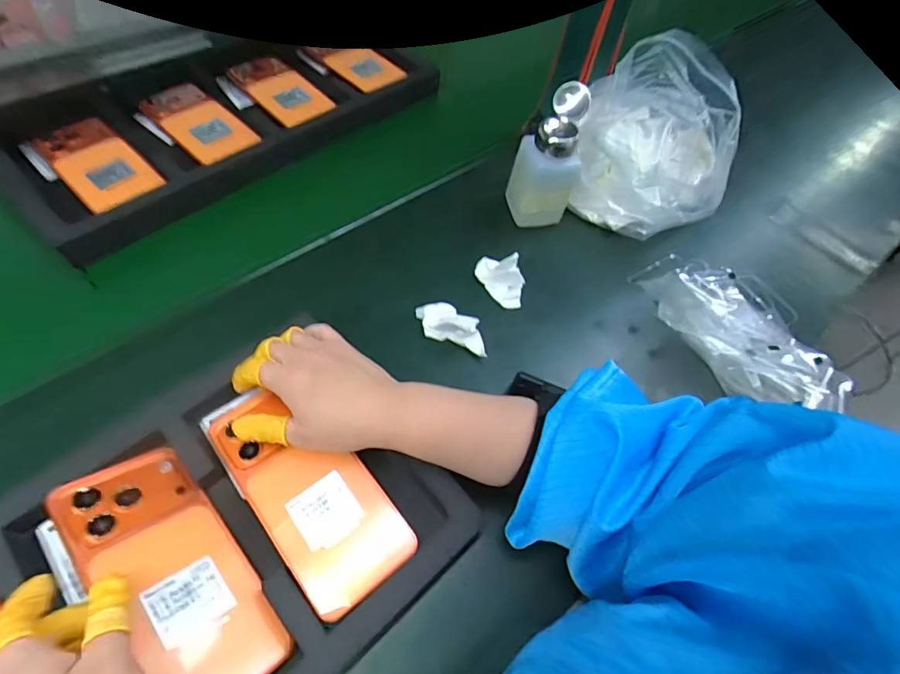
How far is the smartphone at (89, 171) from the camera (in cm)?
49.9
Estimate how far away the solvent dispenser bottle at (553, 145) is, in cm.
47.7
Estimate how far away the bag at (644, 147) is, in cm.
47.2
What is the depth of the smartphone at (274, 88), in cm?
59.4
